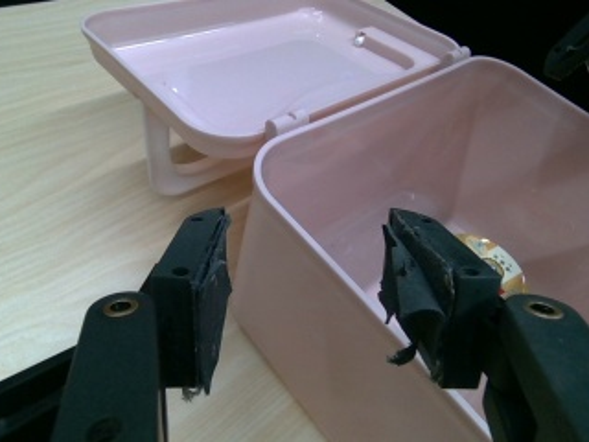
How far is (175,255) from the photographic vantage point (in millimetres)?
82

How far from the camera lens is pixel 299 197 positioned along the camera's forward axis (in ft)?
0.752

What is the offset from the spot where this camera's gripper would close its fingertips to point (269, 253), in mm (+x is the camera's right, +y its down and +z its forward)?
(-15, 7, 62)

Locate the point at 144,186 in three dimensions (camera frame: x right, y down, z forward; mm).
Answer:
(-114, -26, 297)

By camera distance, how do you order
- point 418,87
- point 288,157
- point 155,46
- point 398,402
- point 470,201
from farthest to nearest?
point 470,201, point 155,46, point 418,87, point 288,157, point 398,402

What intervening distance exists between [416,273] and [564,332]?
0.031 meters

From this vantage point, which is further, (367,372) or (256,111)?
(256,111)

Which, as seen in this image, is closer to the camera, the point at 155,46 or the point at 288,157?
the point at 288,157

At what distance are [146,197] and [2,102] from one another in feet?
0.506

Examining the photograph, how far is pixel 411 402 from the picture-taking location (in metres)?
0.143

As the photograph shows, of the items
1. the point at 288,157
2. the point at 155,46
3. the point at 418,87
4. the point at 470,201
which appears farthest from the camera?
the point at 470,201

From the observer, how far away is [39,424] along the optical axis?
60 millimetres

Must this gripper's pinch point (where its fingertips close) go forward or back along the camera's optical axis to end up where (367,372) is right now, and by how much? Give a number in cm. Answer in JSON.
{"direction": "forward", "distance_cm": 4.4}

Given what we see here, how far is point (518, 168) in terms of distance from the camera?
0.288m

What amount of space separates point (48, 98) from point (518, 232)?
0.394 metres

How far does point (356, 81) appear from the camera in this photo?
0.832 feet

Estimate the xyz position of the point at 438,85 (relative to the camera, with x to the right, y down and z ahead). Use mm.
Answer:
(90, -85, 254)

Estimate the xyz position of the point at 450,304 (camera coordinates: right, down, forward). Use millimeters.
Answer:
(30, 16, 79)

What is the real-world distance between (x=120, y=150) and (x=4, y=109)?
10.1cm

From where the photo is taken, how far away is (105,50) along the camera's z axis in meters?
0.222

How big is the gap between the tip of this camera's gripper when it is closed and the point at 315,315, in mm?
64

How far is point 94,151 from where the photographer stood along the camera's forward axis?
306 millimetres

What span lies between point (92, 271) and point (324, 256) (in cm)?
17.4

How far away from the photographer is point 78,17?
409 millimetres

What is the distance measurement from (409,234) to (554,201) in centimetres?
23.6

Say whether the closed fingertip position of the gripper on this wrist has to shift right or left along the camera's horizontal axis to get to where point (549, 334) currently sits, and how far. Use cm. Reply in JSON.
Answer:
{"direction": "right", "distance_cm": 3.6}
